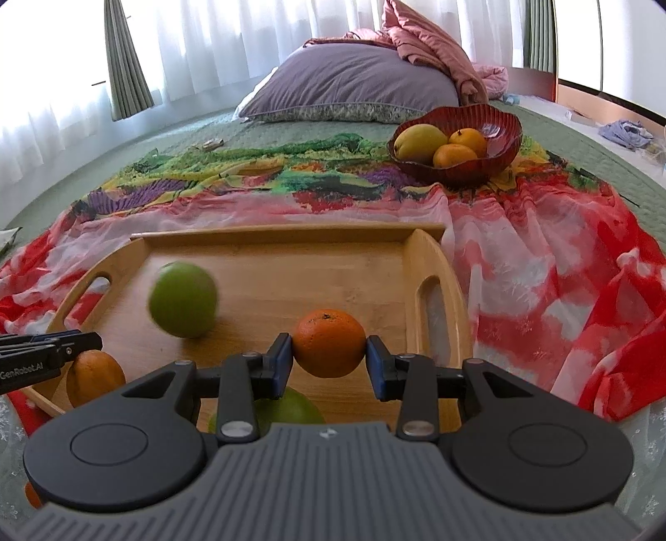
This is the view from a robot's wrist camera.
- What's nearer the camera in this picture, the red bowl seen at <499, 137> or the orange seen at <328, 343>?
= orange
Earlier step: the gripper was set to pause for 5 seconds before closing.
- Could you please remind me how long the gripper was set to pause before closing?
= The gripper was set to pause for 5 seconds before closing.
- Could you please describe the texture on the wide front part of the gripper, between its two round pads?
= Parallel ridges
- Note to self: check how much farther the spot at <221, 16> is from the camera than the spot at <360, 45>. In centimeters, please. Roughly is fine. Number only.
= 32
- If I drew a straight line from the red bowl seen at <499, 137> to the orange seen at <328, 343>, how long would it be? In centimeters, please. Roughly is fine. Number only.
= 44
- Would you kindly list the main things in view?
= Fruit, wooden tray, red bowl, pillow, colourful cloth, curtains, gripper
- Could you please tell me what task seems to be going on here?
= Picking up and moving fruit
